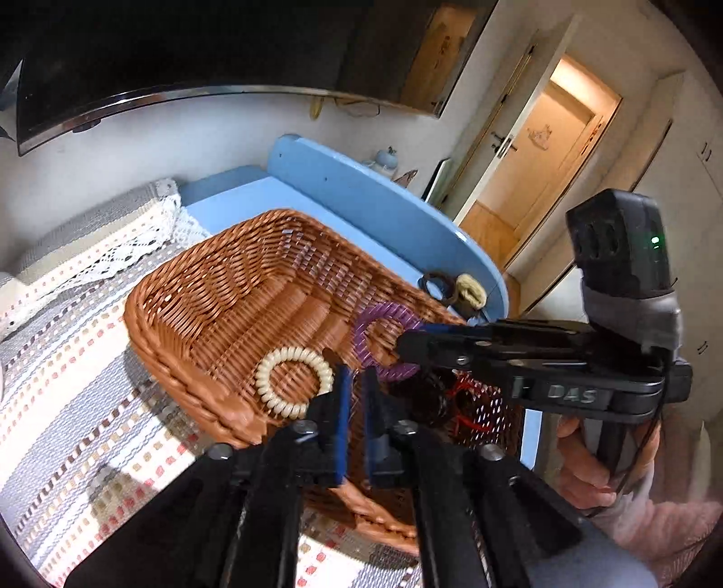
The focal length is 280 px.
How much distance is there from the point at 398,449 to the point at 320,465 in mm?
25

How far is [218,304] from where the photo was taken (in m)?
0.21

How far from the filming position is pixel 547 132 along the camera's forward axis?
90.52 inches

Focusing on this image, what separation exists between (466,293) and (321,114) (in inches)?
17.13

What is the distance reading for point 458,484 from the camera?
0.180 feet

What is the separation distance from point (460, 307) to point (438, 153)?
4.834 feet

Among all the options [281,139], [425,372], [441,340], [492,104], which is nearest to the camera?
[441,340]

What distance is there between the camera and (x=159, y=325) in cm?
15.0

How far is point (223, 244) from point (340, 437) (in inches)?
6.83

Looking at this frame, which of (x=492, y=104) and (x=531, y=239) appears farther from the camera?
(x=531, y=239)

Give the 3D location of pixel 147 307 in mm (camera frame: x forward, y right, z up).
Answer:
(138, -134, -4)

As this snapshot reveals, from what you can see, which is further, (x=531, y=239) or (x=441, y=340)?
(x=531, y=239)

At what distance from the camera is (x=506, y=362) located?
106mm

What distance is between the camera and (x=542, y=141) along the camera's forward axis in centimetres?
239.2

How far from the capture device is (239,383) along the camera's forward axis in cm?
18.2

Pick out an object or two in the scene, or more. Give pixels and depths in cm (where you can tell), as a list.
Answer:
- cream spiral hair tie (294, 382)
- brown wicker basket (217, 313): 21.2 cm

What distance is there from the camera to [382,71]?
0.35 m

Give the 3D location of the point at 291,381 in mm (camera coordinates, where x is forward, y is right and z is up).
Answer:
(195, -51, -58)
